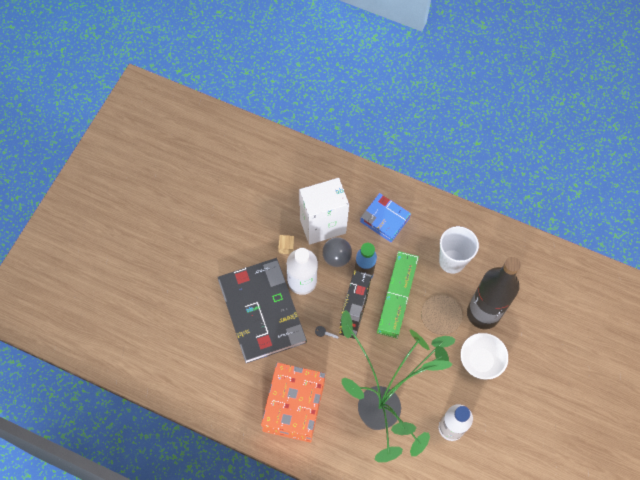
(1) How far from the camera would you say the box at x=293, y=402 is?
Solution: About 1.80 m
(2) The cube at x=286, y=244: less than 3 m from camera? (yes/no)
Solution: Yes
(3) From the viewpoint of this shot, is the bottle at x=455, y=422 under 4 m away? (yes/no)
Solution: Yes
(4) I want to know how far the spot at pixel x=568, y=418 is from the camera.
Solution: About 1.88 m
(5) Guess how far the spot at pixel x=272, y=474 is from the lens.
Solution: About 2.66 m
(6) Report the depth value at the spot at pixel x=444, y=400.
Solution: About 1.89 m
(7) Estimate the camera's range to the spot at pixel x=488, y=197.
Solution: About 3.03 m
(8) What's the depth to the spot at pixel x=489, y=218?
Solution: About 2.05 m
